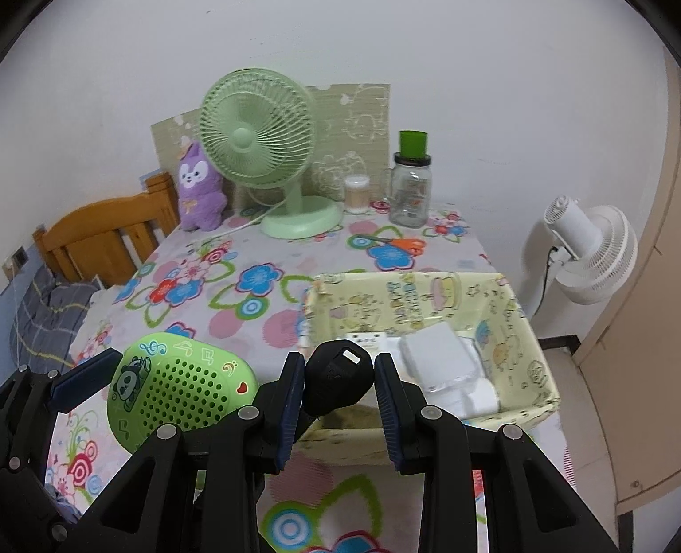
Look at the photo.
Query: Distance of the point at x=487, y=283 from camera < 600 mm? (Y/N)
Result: Y
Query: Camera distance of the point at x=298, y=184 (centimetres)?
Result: about 51.5 cm
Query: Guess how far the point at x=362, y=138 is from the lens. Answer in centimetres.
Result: about 55.6 cm
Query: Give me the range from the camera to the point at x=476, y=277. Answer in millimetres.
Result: about 249 mm
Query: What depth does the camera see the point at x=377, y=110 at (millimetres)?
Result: about 513 mm
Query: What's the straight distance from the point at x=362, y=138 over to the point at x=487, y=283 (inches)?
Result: about 17.7 in
